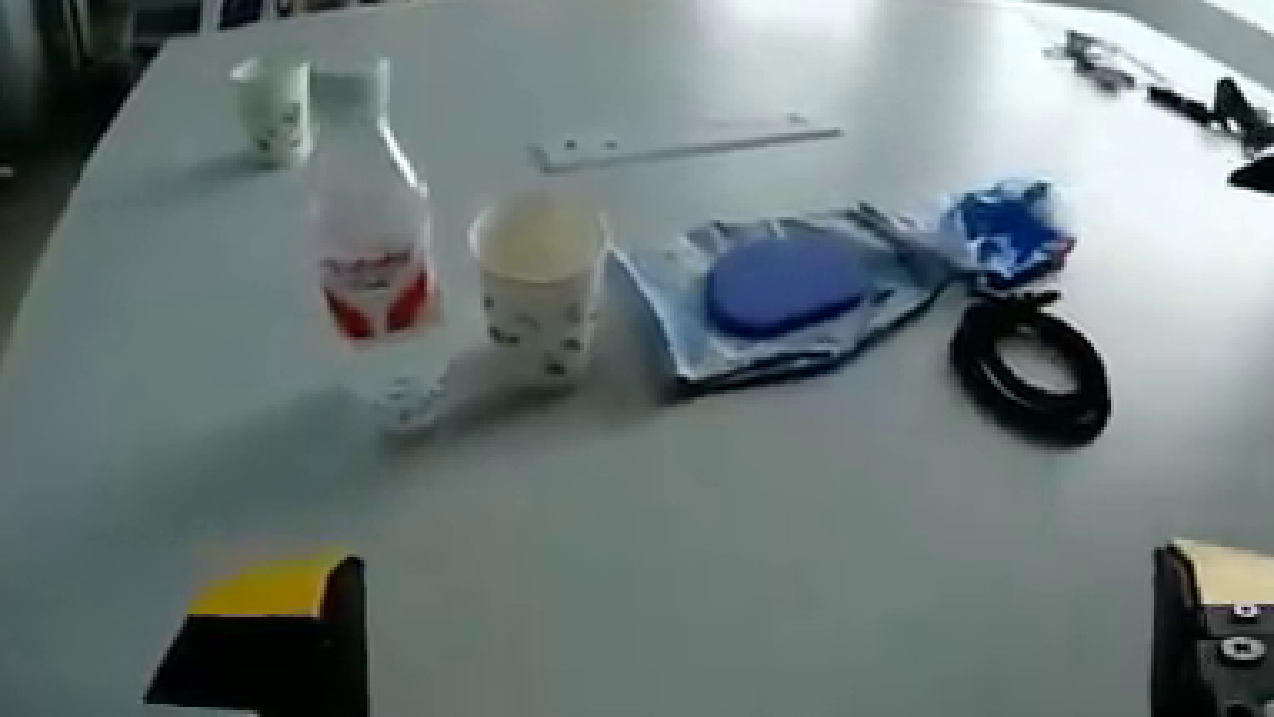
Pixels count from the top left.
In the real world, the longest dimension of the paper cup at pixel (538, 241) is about 4 in.
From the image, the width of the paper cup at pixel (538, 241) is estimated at 2 in.
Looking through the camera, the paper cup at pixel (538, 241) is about 14 in away.
